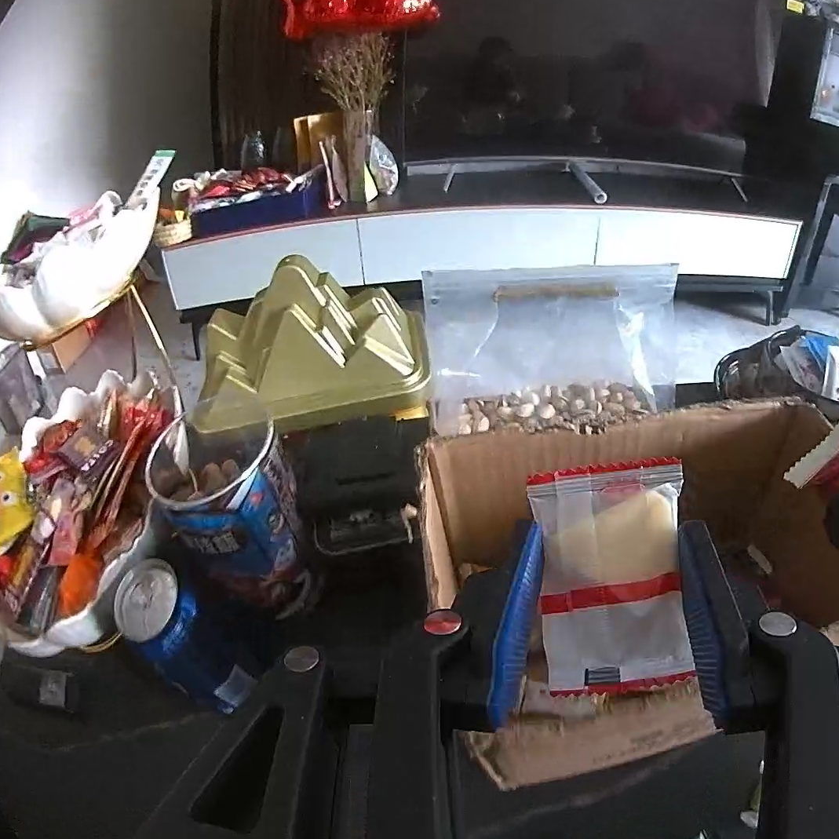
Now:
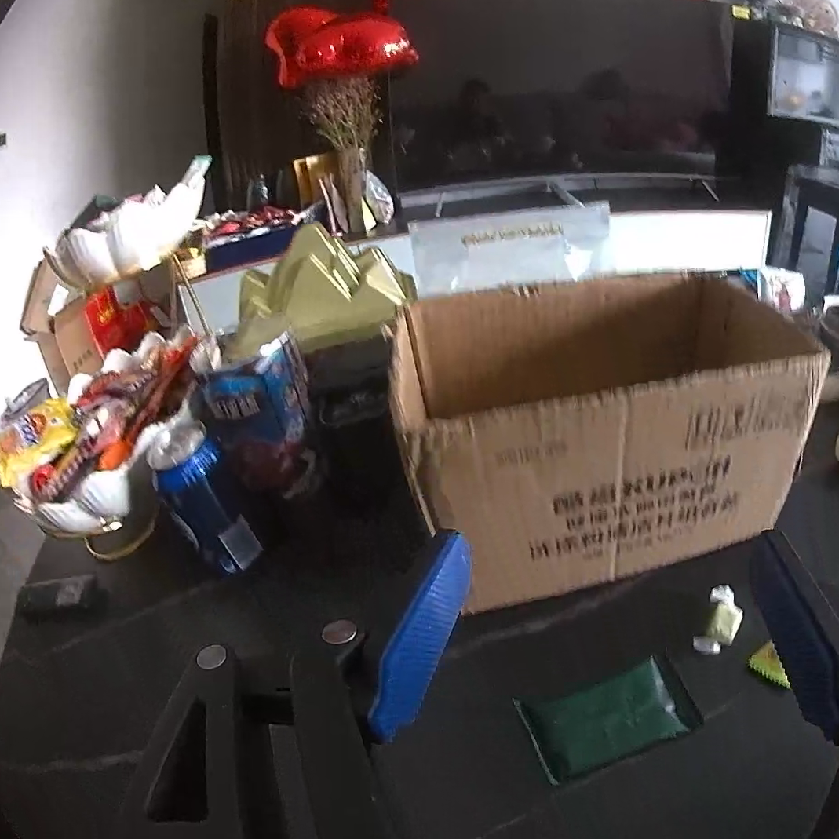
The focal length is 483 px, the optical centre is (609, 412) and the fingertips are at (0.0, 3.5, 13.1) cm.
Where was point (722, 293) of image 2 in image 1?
[812, 423]
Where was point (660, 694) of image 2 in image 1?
out of view
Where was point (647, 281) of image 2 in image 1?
[735, 413]
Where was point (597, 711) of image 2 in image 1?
out of view
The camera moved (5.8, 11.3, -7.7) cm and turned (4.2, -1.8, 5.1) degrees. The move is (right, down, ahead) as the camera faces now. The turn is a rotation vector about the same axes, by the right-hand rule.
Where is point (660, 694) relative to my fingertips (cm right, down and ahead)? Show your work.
Same point in image 1: out of view, so can't triangulate
Depth ~ 23.4 cm
Right of the camera ~ 2.8 cm
Down from the camera ~ 15.6 cm
Offset = (right, down, depth) - fingertips = (2.8, 15.6, 23.4) - (0.0, 3.5, 13.1) = (2.8, 12.1, 10.3) cm
Would the fingertips close on that exact spot? no
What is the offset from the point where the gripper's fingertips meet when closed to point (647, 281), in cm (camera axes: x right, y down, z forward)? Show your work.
Same point in image 1: (735, 413)
Lens distortion: small
With the camera's turn undone = (735, 413) rotated by (-4.2, 1.8, -5.1) degrees = (753, 437)
Parallax in y = 437 - 281 = 156 px
Pixels from centre = 437 - 412 = 25 px
Depth = (focal length * move down - pixels from centre * move ahead) / parallax = (483 * 11.3 - 25 * (-7.7)) / 156 = (5457.9 - (-192.5)) / 156 = 5650.4 / 156 = 36.2 cm
Right of the camera ~ 3.0 cm
Down from the camera ~ -10.1 cm
Offset = (right, down, depth) - fingertips = (3.0, -10.1, 36.2) - (0.0, 3.5, 13.1) = (3.0, -13.6, 23.1) cm
Would the fingertips close on that exact spot? no
